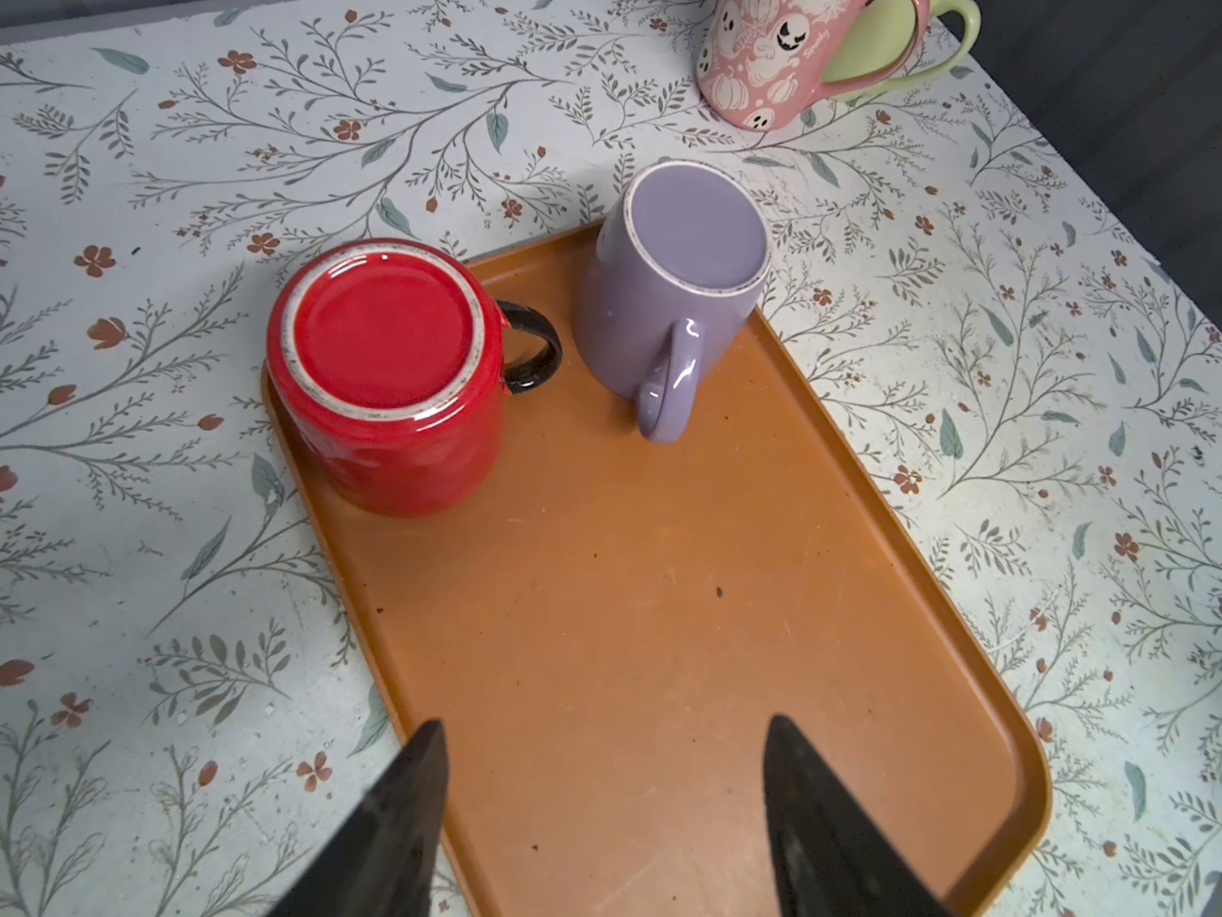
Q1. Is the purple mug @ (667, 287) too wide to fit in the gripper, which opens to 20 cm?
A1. no

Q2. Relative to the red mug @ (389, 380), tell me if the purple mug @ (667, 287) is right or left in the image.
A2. right

